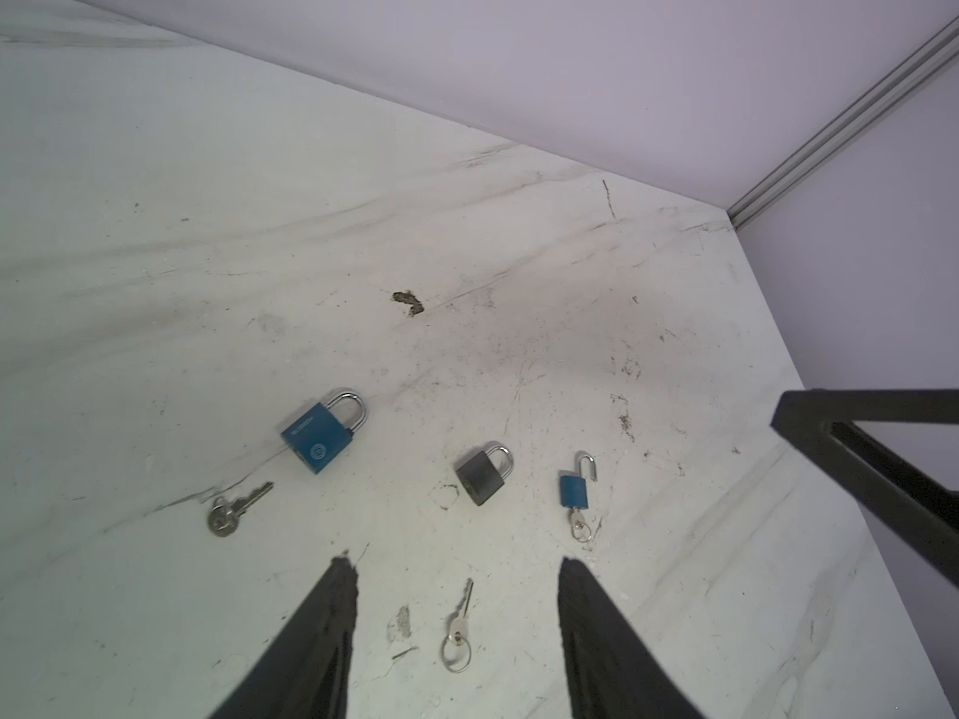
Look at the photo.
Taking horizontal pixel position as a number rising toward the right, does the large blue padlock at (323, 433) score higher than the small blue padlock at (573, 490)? No.
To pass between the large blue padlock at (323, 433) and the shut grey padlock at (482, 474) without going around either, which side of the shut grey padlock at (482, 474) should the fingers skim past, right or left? Left.
